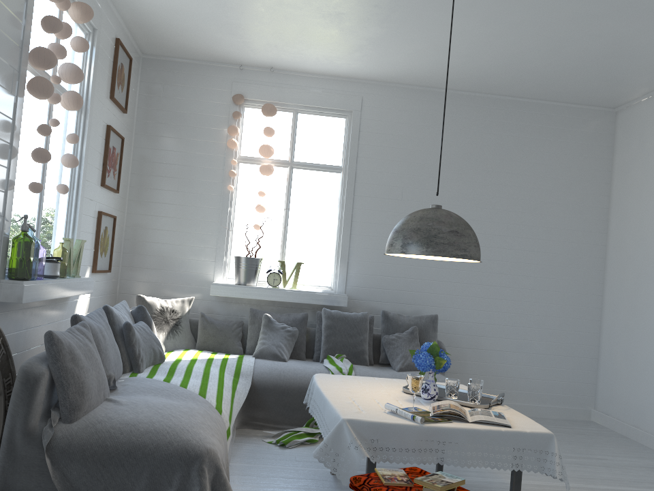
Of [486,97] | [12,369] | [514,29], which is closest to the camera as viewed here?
[12,369]

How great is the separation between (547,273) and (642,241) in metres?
1.06

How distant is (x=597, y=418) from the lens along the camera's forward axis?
6972mm

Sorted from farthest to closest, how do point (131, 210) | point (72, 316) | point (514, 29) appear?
point (131, 210)
point (514, 29)
point (72, 316)

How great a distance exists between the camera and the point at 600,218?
7.19 m

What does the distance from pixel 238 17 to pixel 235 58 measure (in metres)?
1.13

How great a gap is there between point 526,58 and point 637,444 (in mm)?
3985

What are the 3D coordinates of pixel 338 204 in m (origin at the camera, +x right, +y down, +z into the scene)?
(0.13, -0.47, 6.96)

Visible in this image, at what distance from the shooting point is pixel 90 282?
5019 millimetres

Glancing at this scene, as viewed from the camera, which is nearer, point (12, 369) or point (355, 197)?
point (12, 369)

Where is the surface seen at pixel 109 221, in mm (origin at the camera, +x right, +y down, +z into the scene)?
(-2154, -239, 5950)

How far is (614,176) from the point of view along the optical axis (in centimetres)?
716

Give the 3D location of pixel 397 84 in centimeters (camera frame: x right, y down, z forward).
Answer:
(81, -185, 699)

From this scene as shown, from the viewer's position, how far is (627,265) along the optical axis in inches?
265

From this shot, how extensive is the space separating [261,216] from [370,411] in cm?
392

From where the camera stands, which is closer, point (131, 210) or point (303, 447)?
point (303, 447)

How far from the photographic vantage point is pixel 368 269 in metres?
6.90

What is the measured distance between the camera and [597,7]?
15.5 feet

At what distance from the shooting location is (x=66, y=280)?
4.43 m

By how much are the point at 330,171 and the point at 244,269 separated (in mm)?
1515

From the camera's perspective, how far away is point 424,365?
363cm

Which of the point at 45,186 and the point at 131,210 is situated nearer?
the point at 45,186

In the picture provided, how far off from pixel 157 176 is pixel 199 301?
146cm
